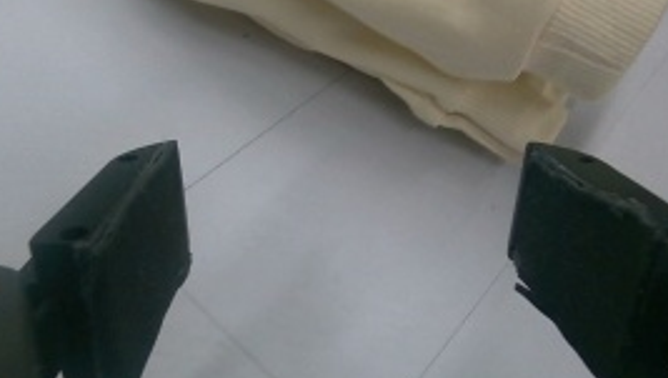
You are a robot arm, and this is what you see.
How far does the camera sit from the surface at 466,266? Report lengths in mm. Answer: The camera is 182 millimetres from the surface at 466,266.
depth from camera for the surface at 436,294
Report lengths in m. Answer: Roughly 0.174 metres.
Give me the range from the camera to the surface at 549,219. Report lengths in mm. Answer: The depth is 102 millimetres.
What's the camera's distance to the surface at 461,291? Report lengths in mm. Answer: Its depth is about 176 millimetres.
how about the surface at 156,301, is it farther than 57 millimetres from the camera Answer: Yes
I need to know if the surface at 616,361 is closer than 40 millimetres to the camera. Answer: No
